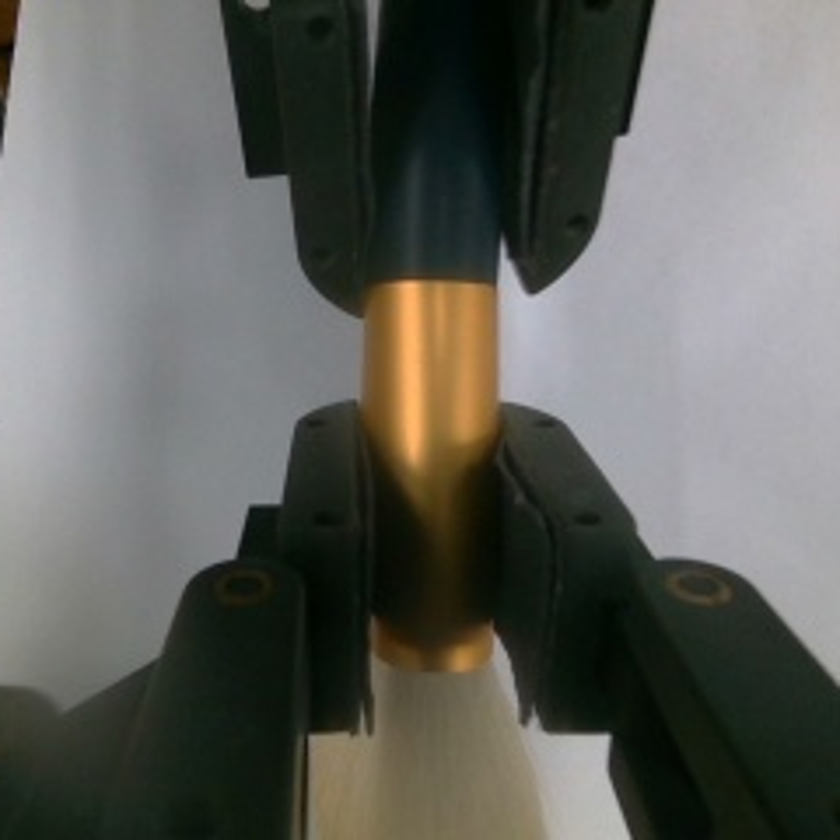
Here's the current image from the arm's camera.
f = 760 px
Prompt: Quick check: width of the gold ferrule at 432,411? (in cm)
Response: ~1.3 centimetres.

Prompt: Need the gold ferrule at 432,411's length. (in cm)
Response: ~4.1 centimetres.

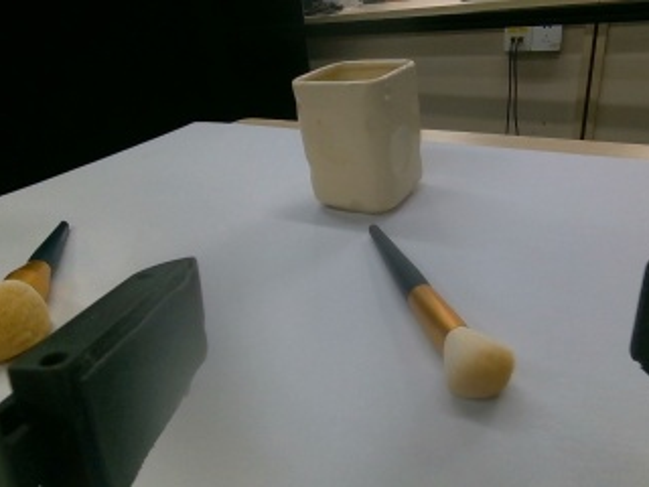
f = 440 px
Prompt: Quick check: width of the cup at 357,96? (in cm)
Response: ~9.5 centimetres.

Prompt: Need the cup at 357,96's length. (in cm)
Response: ~13.5 centimetres.

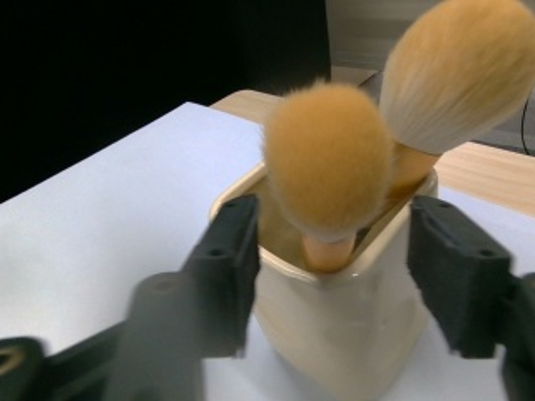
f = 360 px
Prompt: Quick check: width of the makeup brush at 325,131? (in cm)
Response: ~2.8 centimetres.

